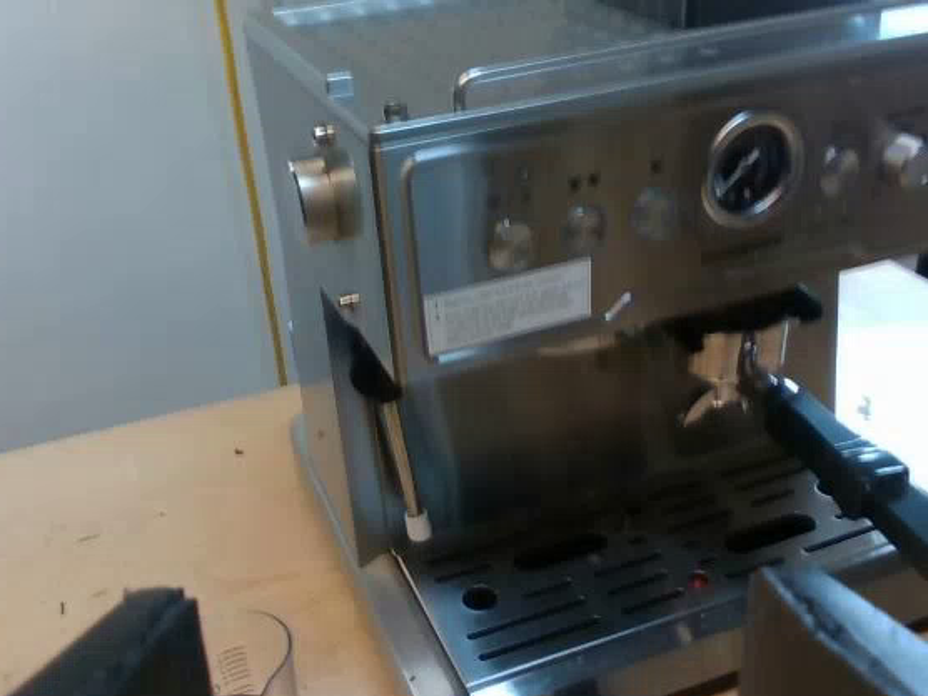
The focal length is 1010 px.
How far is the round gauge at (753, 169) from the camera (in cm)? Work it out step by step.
True size: about 4.3 cm
Edges: (743, 225), (764, 114)
Apparent size = sqrt((764 - 743)^2 + (225 - 114)^2) = 113 px
Distance = focal length * true size / apparent size = 1010 * 4.3 / 113 = 38.4 cm
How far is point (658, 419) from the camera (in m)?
0.589
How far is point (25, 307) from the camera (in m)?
1.176
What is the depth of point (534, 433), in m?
0.560
